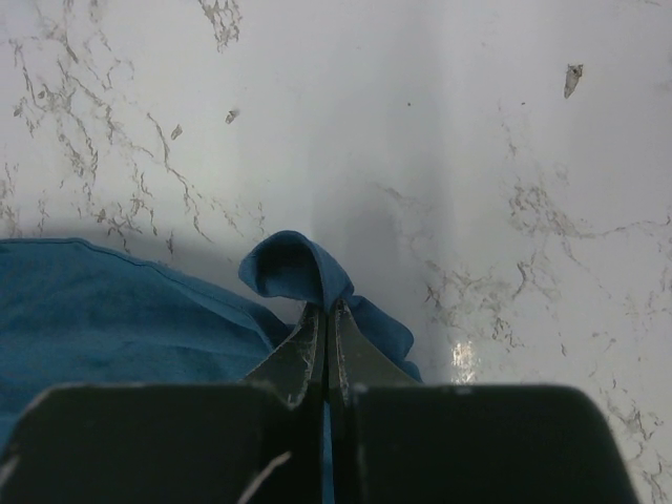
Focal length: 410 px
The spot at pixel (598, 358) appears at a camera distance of 15.5 cm.
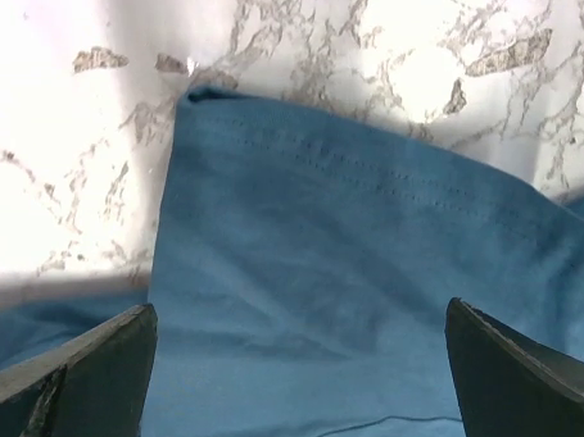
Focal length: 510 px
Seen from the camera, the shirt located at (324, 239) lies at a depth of 18.4 cm.
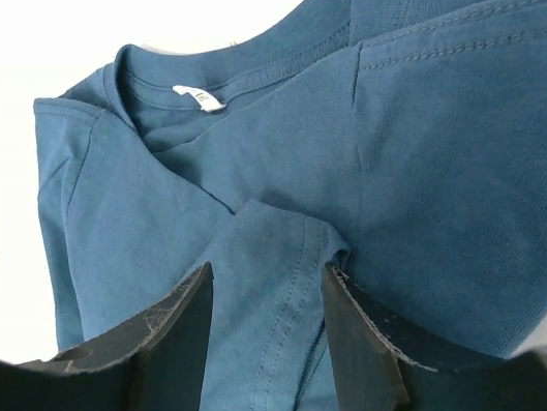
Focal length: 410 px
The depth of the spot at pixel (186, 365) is 10.0 cm.
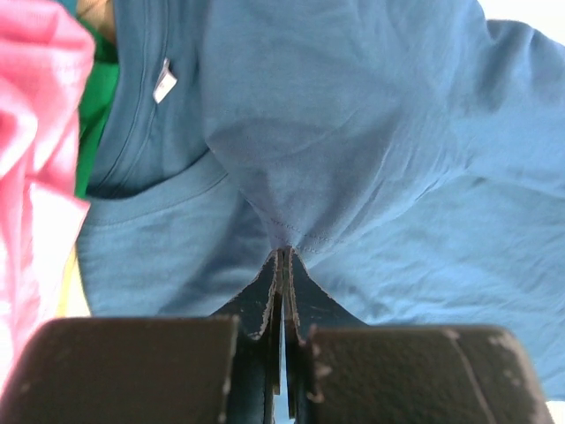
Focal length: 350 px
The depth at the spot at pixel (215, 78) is 18.5 cm.
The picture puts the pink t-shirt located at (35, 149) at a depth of 12.6 cm.
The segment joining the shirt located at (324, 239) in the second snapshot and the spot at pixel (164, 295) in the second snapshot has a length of 6.5 cm.
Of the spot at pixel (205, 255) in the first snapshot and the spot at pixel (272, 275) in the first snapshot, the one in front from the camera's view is the spot at pixel (272, 275) in the first snapshot.
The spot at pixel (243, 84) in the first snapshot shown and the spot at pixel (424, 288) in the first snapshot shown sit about 12.2 cm from each other.
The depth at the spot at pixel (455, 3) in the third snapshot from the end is 15.1 cm.
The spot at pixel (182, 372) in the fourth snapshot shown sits 3.1 cm from the camera.
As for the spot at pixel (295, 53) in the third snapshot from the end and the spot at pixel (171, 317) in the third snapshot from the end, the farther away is the spot at pixel (171, 317) in the third snapshot from the end.
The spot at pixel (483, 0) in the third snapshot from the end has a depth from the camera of 15.1 cm.
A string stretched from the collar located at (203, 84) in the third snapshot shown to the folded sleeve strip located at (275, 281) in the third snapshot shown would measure 9.3 cm.
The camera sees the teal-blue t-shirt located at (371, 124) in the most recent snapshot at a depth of 21.1 cm.
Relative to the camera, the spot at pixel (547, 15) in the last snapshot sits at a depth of 22.6 cm.
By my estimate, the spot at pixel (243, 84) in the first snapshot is 18.7 cm from the camera.
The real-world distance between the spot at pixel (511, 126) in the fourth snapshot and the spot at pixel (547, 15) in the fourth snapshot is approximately 7.3 cm.
